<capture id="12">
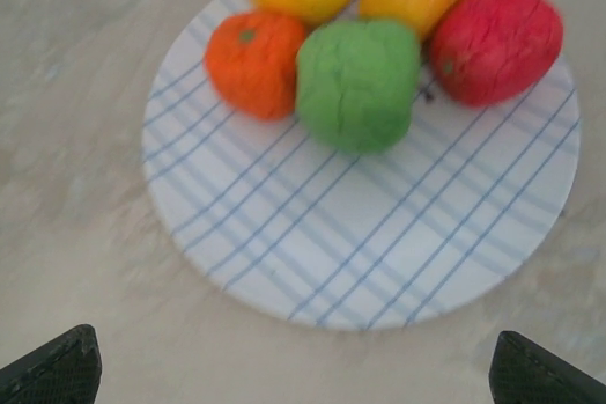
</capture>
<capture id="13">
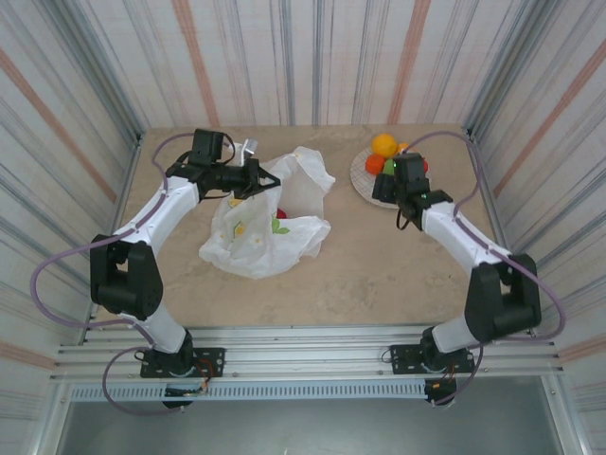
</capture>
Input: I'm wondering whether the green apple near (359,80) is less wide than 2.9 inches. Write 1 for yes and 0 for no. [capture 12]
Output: 1
